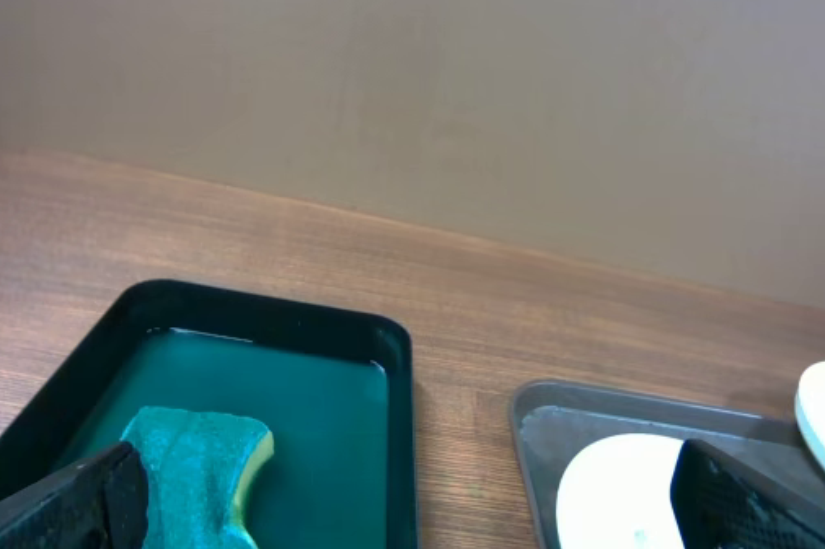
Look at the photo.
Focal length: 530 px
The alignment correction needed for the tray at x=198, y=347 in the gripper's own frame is 14 centimeters to the left and 12 centimeters down.
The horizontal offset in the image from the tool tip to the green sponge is 10 centimeters to the left.
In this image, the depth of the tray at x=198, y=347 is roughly 35 centimeters.
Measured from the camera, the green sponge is 25 centimeters away.
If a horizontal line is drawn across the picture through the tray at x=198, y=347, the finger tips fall below it.
